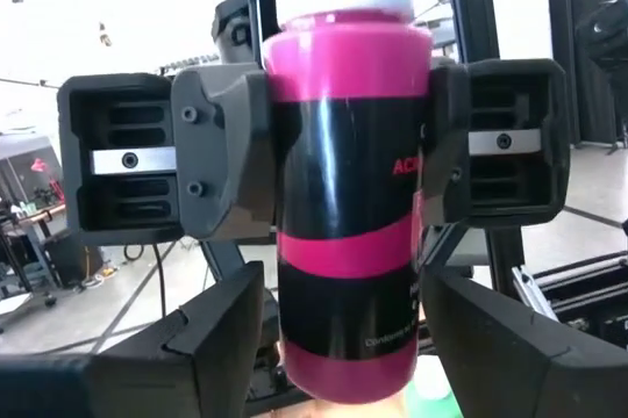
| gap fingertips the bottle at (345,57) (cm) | 6.6 |
